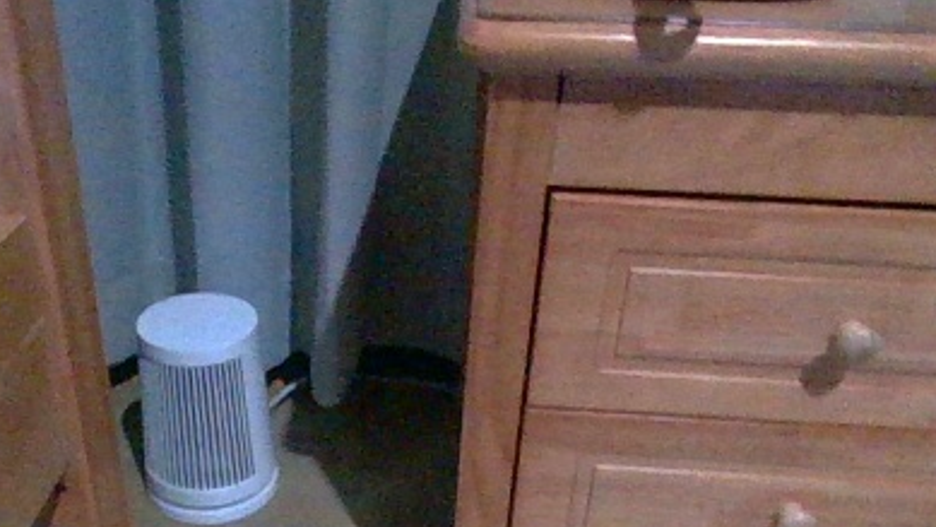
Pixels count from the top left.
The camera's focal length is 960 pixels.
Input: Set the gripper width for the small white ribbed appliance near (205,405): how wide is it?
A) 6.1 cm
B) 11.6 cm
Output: B
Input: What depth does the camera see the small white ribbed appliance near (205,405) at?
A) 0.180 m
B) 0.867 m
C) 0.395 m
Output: B
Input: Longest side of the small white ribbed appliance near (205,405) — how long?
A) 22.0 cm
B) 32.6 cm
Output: A
